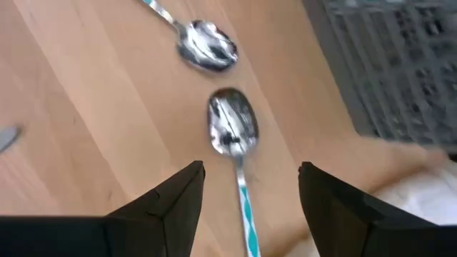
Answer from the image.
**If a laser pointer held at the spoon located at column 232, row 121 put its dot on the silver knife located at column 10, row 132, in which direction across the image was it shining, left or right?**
left

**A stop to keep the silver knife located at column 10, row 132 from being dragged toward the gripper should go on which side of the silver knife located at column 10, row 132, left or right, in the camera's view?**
right

